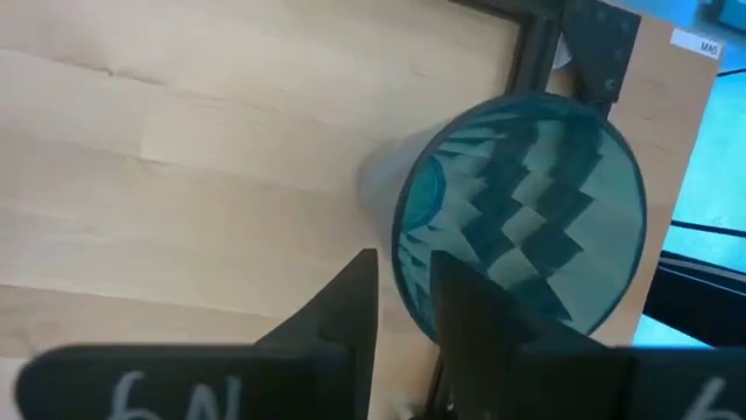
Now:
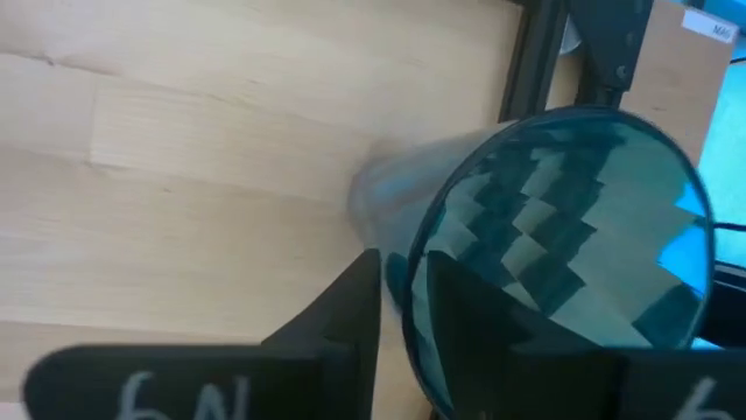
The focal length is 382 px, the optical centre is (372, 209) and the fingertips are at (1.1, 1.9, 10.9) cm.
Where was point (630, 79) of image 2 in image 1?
[617, 92]
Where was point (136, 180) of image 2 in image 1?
[178, 174]
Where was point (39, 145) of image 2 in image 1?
[99, 143]
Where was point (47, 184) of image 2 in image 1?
[104, 177]
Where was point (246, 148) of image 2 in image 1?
[272, 148]
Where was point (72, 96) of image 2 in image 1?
[127, 102]
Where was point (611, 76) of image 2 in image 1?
[600, 88]
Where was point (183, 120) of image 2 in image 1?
[220, 123]
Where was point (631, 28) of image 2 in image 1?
[619, 45]
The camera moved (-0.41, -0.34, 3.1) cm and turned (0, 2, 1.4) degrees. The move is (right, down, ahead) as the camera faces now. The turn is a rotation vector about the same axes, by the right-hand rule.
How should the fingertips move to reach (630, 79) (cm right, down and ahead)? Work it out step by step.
In image 1: (617, 92)
Lens distortion: small
Corrected for the turn = (617, 92) rotated by (0, -2, -1.4) degrees = (596, 89)
Disparity in x = 596 − 630 = -34 px
Pixels from centre = 596 − 372 = 224 px
Depth = (focal length × move right − pixels from centre × move ahead) / disparity = (382 × (-0.41) − 224 × 3.1) / (-34) = (-156.62 − 694.4) / (-34) = -851.02 / (-34) = 25.0 cm
Right of the camera ≈ 17.1 cm
Down from the camera ≈ -8.6 cm
From the fingertips = (right, down, depth) − fingertips = (17.1, -8.6, 25.0) − (1.1, 1.9, 10.9) = (16.0, -10.5, 14.1) cm
Between the fingers? no
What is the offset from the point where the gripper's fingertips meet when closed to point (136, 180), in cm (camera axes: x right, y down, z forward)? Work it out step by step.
In image 1: (178, 174)
Lens distortion: small
Corrected for the turn = (178, 174) rotated by (0, -2, -1.4) degrees = (160, 178)
Disparity in x = 160 − 136 = 24 px
Pixels from centre = 160 − 372 = -212 px
Depth = (focal length × move right − pixels from centre × move ahead) / disparity = (382 × (-0.41) − (-212) × 3.1) / 24 = (-156.62 − (-657.2)) / 24 = 500.58 / 24 = 20.9 cm
Right of the camera = (x − centre x) × depth / focal length = (136 − 372) × 20.9 / 382 = -12.9 cm
Down from the camera = (y − centre y) × depth / focal length = (180 − 209) × 20.9 / 382 = -1.6 cm
From the fingertips = (right, down, depth) − fingertips = (-12.9, -1.6, 20.9) − (1.1, 1.9, 10.9) = (-14.0, -3.5, 10.0) cm
Between the fingers? no
